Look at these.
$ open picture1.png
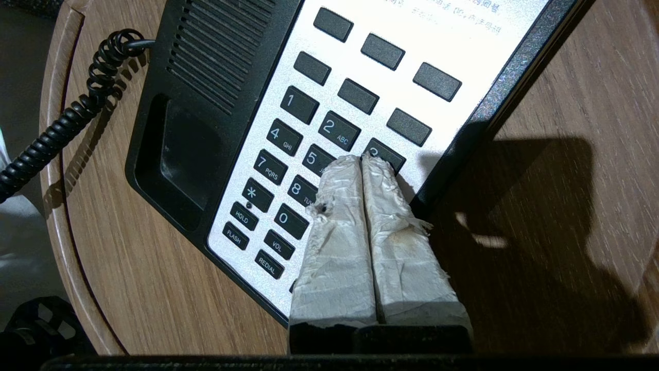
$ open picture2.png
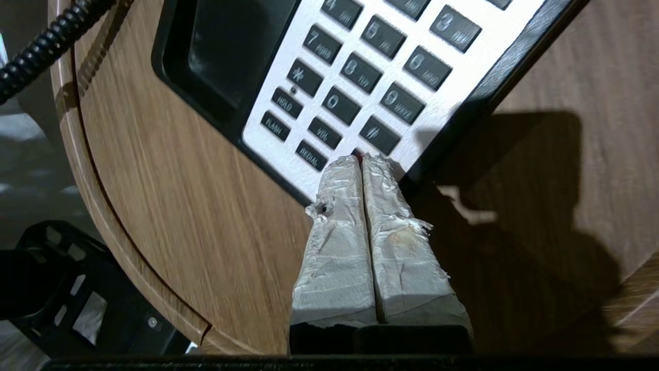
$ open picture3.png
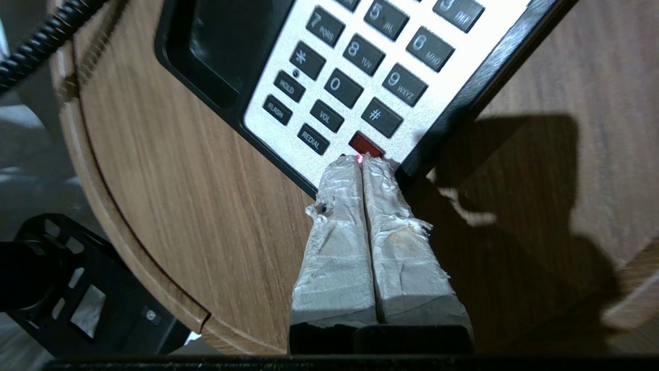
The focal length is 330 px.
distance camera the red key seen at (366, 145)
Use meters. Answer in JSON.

{"result_m": 0.136}

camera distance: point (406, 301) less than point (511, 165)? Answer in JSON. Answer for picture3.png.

{"result": true}

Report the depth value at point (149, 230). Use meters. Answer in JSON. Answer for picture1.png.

{"result_m": 0.223}

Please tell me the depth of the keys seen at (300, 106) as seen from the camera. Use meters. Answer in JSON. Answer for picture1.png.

{"result_m": 0.133}

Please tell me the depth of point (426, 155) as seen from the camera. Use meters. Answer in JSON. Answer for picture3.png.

{"result_m": 0.128}

